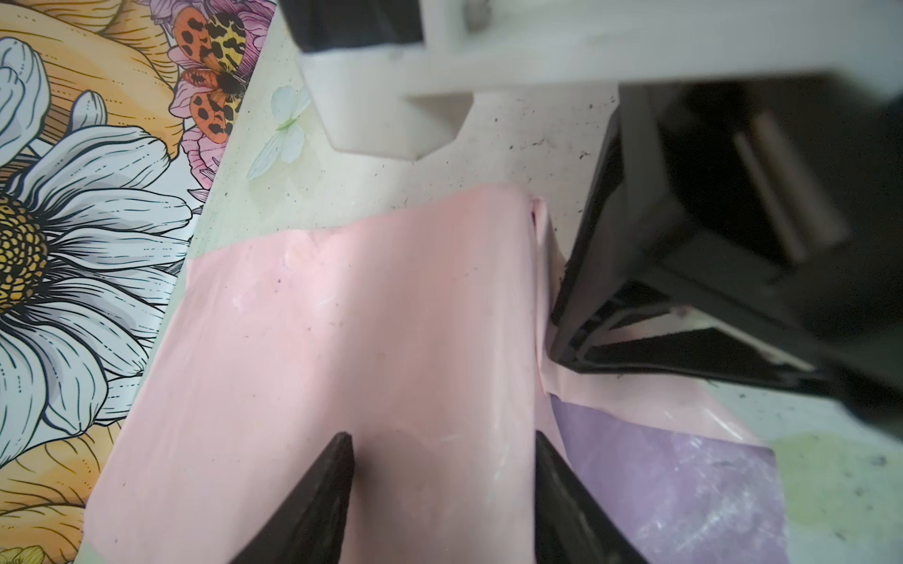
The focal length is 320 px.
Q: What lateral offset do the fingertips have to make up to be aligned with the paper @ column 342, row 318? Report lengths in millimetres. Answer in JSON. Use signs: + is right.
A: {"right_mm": -33}
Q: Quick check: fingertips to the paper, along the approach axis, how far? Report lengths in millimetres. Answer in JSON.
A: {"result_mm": 32}
